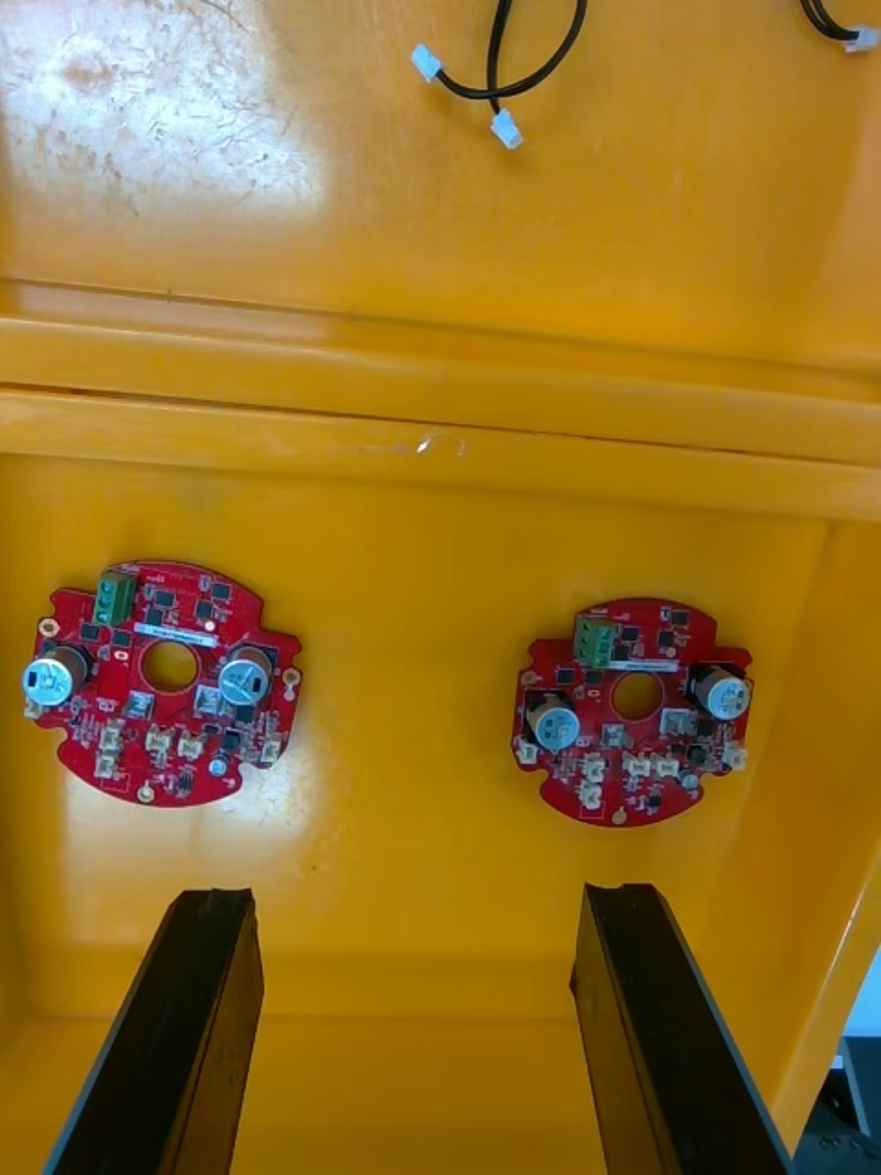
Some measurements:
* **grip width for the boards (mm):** 93
